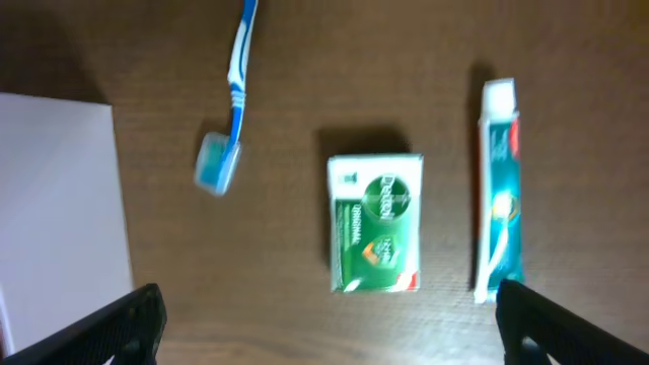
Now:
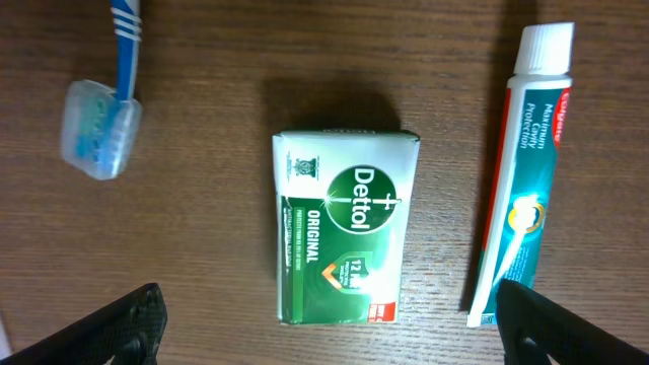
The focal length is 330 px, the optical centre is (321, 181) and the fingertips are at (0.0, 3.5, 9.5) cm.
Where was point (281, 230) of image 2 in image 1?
[334, 222]
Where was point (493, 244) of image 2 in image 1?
[485, 231]
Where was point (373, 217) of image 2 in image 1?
[396, 209]
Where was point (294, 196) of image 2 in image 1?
[342, 197]
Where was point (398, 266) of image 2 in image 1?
[416, 244]
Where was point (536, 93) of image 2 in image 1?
[496, 125]
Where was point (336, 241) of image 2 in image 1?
[372, 228]
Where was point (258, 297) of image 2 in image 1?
[316, 280]
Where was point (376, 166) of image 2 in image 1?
[396, 173]
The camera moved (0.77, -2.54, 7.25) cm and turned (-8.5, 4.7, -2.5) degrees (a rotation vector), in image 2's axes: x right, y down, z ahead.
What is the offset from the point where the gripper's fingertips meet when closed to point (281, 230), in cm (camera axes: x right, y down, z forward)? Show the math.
Same point in image 1: (334, 222)
Lens distortion: small
Without the rotation = (334, 222) rotated by (8.5, -4.7, 2.5) degrees = (306, 173)
Shift in y = 173 - 230 = -57 px
Pixels from centre = 173 - 181 = -8 px
Depth = (focal length * move down - pixels from centre * move ahead) / shift = (330 * (-2.54) - (-8) * 7.25) / (-57) = (-838.2 - (-58)) / (-57) = -780.2 / (-57) = 13.7 cm
Right of the camera = (x - centre x) * depth / focal length = (281 - 321) * 13.7 / 330 = -1.7 cm
Down from the camera = (y - centre y) * depth / focal length = (230 - 181) * 13.7 / 330 = 2.0 cm
From the fingertips = (right, down, depth) - fingertips = (-1.7, 2.0, 13.7) - (0.0, 3.5, 9.5) = (-1.7, -1.5, 4.2) cm
Would closing now pinch that exact spot? no
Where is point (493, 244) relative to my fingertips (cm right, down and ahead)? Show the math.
Same point in image 1: (485, 231)
Lens distortion: small
Without the rotation = (485, 231) rotated by (8.5, -4.7, 2.5) degrees = (450, 187)
Shift in y = 187 - 244 = -57 px
Pixels from centre = 187 - 181 = 6 px
Depth = (focal length * move down - pixels from centre * move ahead) / shift = (330 * (-2.54) - 6 * 7.25) / (-57) = (-838.2 - 43.5) / (-57) = -881.7 / (-57) = 15.5 cm
Right of the camera = (x - centre x) * depth / focal length = (493 - 321) * 15.5 / 330 = 8.1 cm
Down from the camera = (y - centre y) * depth / focal length = (244 - 181) * 15.5 / 330 = 3.0 cm
From the fingertips = (right, down, depth) - fingertips = (8.1, 3.0, 15.5) - (0.0, 3.5, 9.5) = (8.1, -0.5, 6.0) cm
Would closing now pinch that exact spot? no
